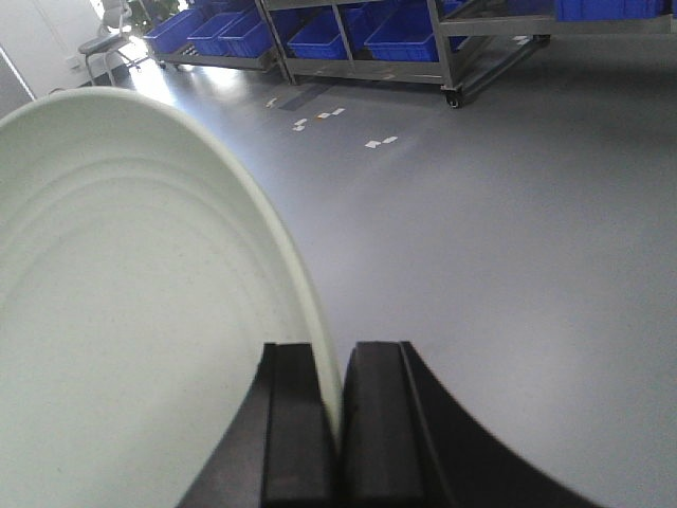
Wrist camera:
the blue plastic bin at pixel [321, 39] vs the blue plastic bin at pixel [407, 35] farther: The blue plastic bin at pixel [321, 39].
